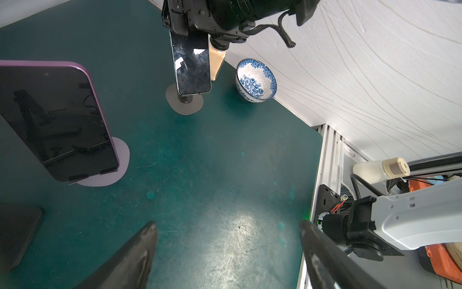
> which direction should the gripper slide sideways so it gets farther from the purple-edged phone @ (50, 109)?
(A) left
(B) right
(B)
> Tell me whether the purple-edged phone @ (50, 109) has to head closer to the camera or farther from the camera to reach the lilac round stand @ (105, 180).
(A) farther
(B) closer
(A)
> Determine whether the purple-edged phone @ (50, 109) is down or up from the lilac round stand @ (105, 180) in the image.
(A) down
(B) up
(B)
> The lilac round stand @ (105, 180) left of the hand?
(A) Yes
(B) No
(A)
